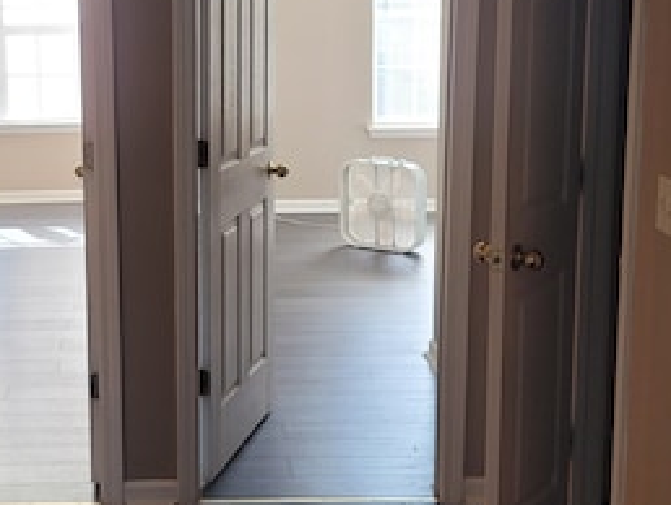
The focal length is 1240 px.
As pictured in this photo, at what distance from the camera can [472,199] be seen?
3747mm

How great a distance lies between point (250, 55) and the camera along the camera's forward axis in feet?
13.4

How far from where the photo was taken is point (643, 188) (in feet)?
9.28

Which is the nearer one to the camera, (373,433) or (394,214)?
(373,433)

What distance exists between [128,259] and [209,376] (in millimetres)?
497

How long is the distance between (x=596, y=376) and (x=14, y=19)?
6.29 metres

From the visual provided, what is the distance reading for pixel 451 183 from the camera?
3799mm

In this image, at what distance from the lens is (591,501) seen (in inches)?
144

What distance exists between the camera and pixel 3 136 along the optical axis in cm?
872

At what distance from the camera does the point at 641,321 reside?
287cm

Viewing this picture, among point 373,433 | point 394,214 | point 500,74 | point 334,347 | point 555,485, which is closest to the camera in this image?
point 500,74

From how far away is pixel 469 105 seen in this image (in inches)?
144

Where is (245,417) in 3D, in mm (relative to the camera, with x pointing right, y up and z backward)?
(-311, -567, -4275)

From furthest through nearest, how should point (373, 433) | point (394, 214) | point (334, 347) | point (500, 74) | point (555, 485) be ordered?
1. point (394, 214)
2. point (334, 347)
3. point (373, 433)
4. point (555, 485)
5. point (500, 74)

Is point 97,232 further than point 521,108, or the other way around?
point 97,232

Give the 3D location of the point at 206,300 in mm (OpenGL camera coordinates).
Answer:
(-401, -149, -3837)

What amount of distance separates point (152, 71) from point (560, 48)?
1.14 metres

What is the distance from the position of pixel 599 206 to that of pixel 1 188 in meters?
6.26

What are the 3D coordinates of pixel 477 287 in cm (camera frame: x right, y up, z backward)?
(42, -10, -381)

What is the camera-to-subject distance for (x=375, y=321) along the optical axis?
231 inches

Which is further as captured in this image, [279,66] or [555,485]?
[279,66]

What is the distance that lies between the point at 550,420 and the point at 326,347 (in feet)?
6.85

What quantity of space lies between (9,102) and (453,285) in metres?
5.81
